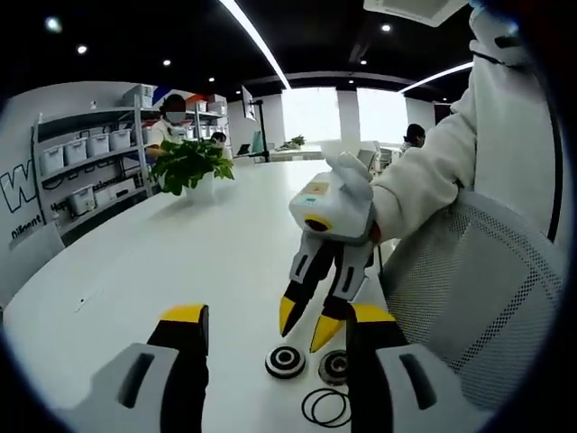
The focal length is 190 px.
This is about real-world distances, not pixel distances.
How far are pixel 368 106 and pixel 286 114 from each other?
8.185 ft

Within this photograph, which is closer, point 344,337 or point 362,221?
point 362,221

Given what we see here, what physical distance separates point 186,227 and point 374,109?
19.544 ft

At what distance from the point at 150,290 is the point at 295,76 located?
560.8cm

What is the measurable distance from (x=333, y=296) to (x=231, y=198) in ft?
2.281

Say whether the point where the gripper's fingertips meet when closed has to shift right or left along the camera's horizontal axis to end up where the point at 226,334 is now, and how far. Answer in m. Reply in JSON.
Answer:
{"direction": "left", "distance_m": 0.081}

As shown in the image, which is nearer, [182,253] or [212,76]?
[182,253]

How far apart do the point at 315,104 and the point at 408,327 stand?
5.902 metres

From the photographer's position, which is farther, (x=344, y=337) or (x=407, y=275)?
(x=407, y=275)

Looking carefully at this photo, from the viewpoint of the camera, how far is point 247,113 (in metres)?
1.815

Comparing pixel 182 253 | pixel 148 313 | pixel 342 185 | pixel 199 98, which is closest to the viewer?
pixel 342 185

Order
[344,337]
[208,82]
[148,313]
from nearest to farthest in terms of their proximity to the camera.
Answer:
[344,337]
[148,313]
[208,82]

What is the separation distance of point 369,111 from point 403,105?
1.253 m

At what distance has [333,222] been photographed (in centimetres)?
16.3

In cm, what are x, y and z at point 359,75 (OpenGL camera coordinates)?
(204.4, 395.9, -382.1)

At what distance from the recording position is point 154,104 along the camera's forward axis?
2.404 meters

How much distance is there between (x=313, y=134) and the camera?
5.206 metres

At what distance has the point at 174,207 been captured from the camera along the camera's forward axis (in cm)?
75.6

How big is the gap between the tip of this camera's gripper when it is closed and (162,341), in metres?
0.081

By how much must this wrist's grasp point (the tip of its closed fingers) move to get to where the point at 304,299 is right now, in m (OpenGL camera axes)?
(0.019, -0.033, -0.092)

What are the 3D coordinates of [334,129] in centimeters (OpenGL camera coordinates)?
(145.2, 266.0, -504.2)

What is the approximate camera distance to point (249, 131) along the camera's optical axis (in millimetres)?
5367

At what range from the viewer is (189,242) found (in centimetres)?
46.2

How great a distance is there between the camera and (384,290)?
0.914 ft

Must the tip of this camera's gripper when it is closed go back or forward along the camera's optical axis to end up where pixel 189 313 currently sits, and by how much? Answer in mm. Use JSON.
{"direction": "back", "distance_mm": 29}

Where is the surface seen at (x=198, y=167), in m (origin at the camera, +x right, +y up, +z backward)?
(-0.345, 0.212, -0.694)

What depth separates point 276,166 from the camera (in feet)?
5.056
